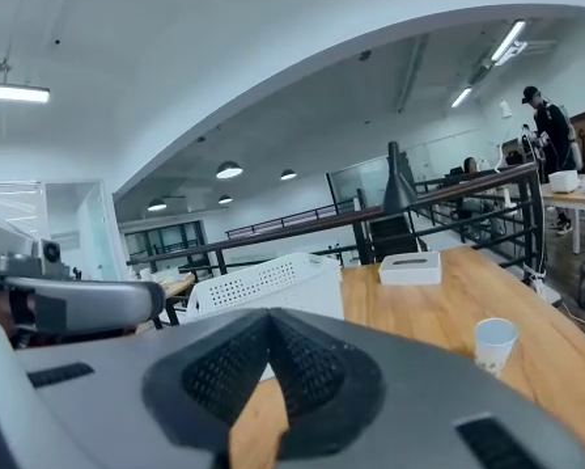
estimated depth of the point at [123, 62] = 1.41 metres.
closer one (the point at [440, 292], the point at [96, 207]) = The point at [440, 292].
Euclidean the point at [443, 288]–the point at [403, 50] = 4.18 metres.
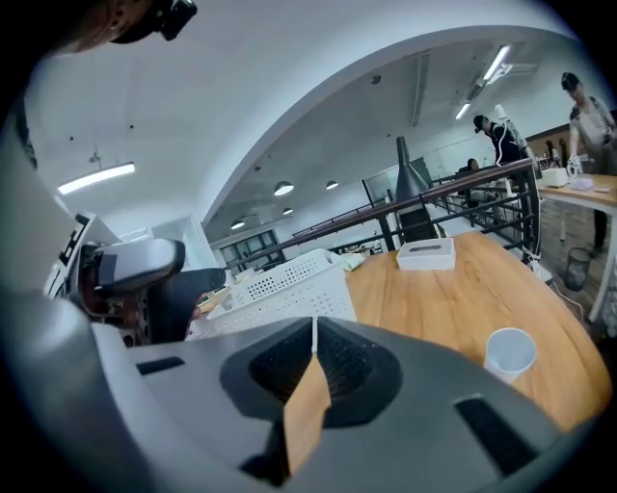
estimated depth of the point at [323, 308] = 0.32 metres.
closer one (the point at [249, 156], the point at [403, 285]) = The point at [403, 285].
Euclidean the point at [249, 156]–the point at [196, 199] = 2.18 metres.
